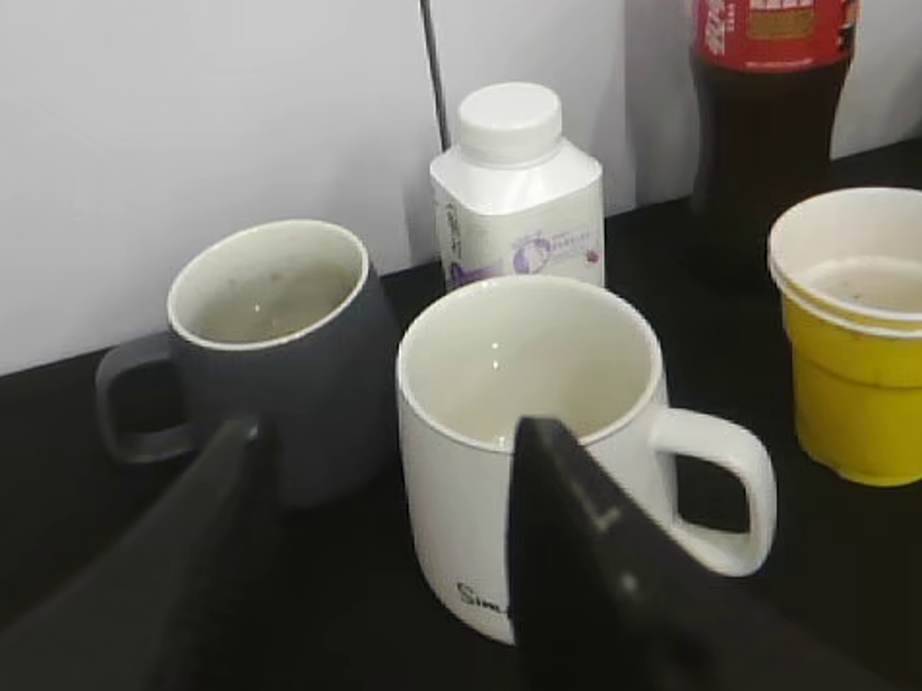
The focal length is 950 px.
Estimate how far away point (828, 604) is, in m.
0.290
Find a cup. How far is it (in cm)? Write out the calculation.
Location: (878, 270)
Endpoints: (878, 188), (878, 484)
Size in the image = 484 - 188 = 296 px
Actual size ≈ 9.9 cm
Distance from the camera = focal length * actual size / size in the image = 950 * 9.9 / 296 = 31.8 cm
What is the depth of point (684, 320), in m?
0.405
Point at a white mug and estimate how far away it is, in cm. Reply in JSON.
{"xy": [504, 351], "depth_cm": 32.5}
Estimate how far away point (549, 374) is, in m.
0.324
